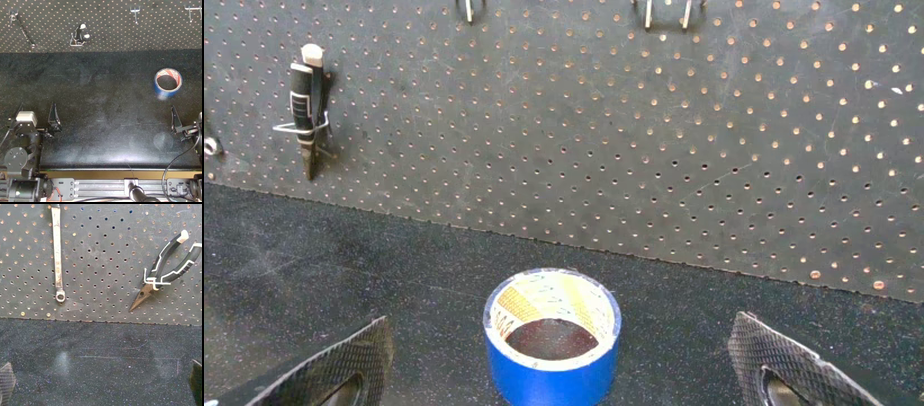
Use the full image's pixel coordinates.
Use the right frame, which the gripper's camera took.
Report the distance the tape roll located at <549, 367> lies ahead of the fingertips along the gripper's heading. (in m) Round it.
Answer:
0.06 meters along the approach axis.
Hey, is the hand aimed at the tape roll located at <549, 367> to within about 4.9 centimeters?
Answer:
No
